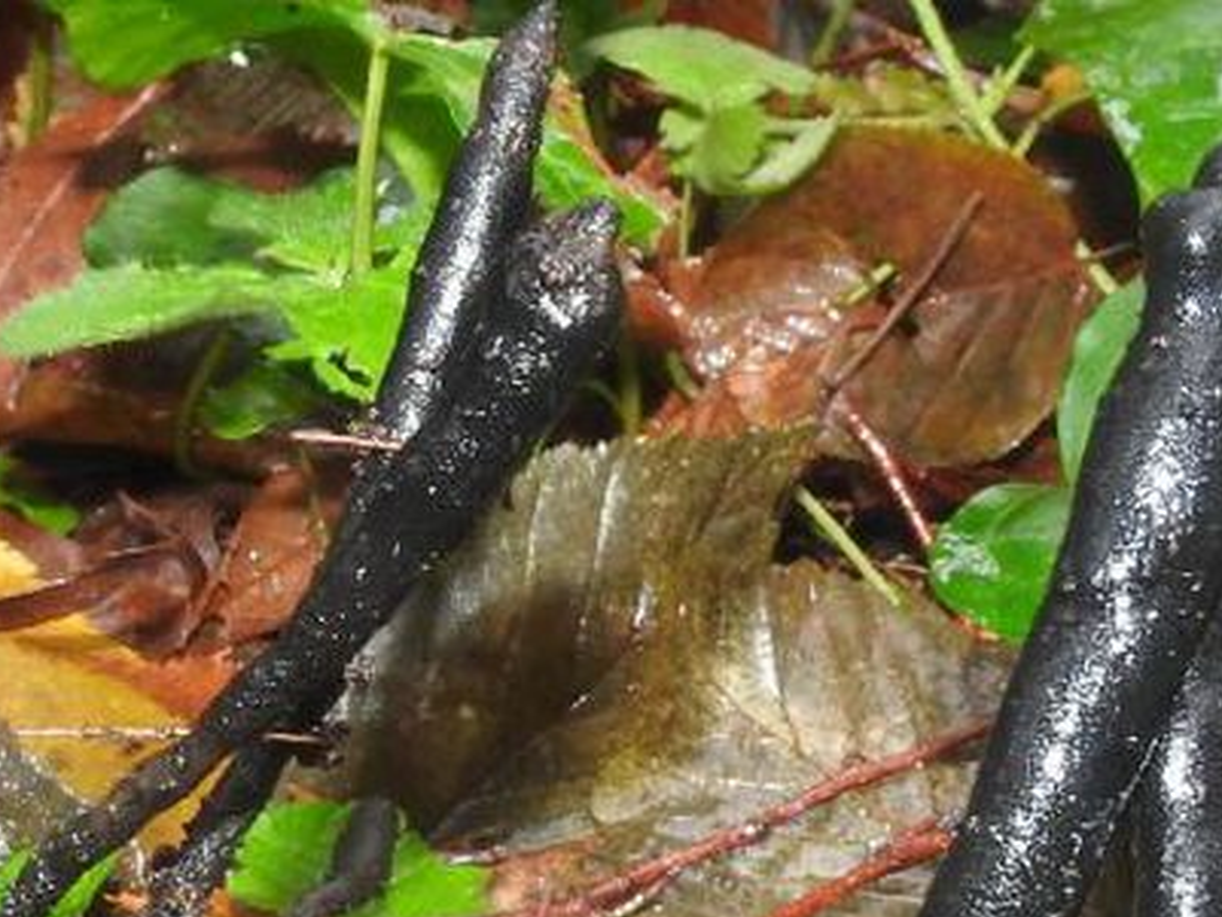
Operator: Of the point at x=1034, y=875 and the thin twig seen at x=726, y=839, which sits deeper in the scene?
Robot: thin twig seen at x=726, y=839
Operator: ok so the point at x=1028, y=821 and the brown dead leaf seen at x=927, y=345, which one is further away from the camera in this shot
Robot: brown dead leaf seen at x=927, y=345
Operator: What's the camera's distance to the curled dry leaf seen at x=665, y=696 in centimetres?
Robot: 25.3
Operator: Say the depth of the point at x=13, y=266. (Unit: centimetres)
Robot: 29.9
Operator: What depth does the camera see the point at x=906, y=750 at in centimetres?
Robot: 25.0
Operator: Please determine how far apart the point at x=1028, y=821 and the brown dead leaf seen at x=927, y=345 are. (Unit: centimetres)
Robot: 12.9
Operator: Judging from the image, how far is the curled dry leaf seen at x=665, y=696 from the thin twig seen at x=726, y=839 in centimetres?
Robot: 1.2
Operator: The point at x=906, y=750 to the point at x=1034, y=875, how far in centimetres?
Robot: 8.9
